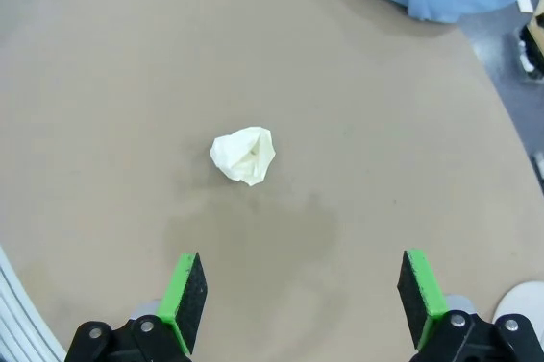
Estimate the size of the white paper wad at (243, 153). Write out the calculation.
Real span: about 5.0 cm
Opposite edges: (236, 132), (254, 183)
Apparent span = sqrt((254 - 236)^2 + (183 - 132)^2) = 54 px
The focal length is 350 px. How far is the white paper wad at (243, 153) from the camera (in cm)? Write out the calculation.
Distance = focal length * real span / apparent span = 350 * 5.0 / 54 = 32.4 cm
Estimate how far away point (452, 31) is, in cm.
39.3
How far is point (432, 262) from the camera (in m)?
0.362
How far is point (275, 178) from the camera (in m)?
0.331
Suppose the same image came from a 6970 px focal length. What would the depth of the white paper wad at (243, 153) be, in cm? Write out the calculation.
Distance = focal length * real span / apparent span = 6970 * 5.0 / 54 = 645.4 cm
